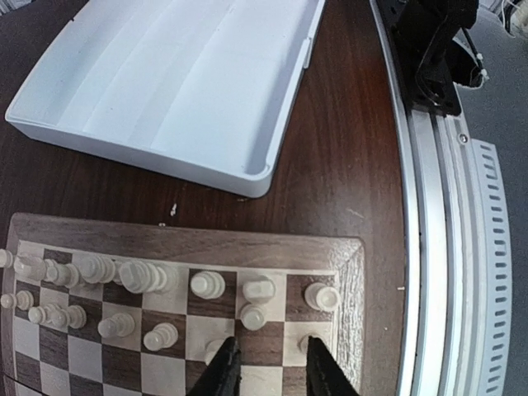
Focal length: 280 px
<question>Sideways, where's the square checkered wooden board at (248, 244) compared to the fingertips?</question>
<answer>left by 16 millimetres</answer>
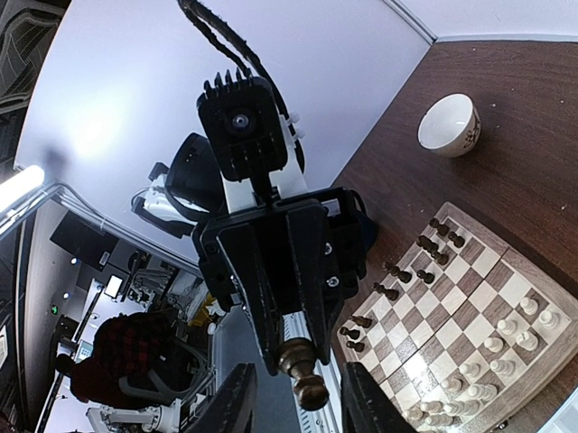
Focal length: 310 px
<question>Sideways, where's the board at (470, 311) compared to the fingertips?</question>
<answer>right by 207 millimetres</answer>
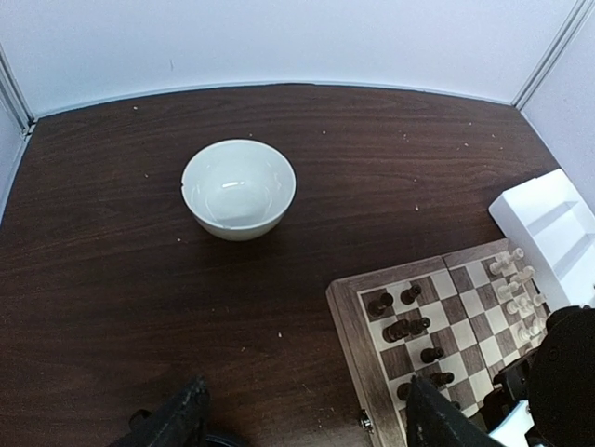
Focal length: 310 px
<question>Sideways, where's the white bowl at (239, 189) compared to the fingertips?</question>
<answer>left by 81 millimetres</answer>
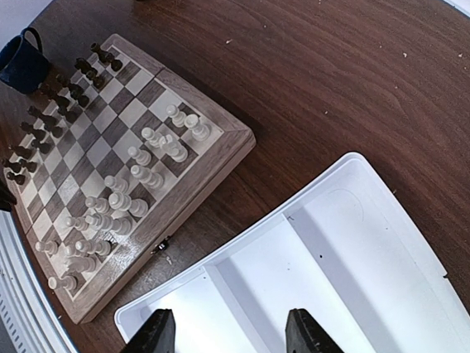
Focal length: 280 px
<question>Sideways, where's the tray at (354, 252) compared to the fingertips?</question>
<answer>right by 114 millimetres</answer>
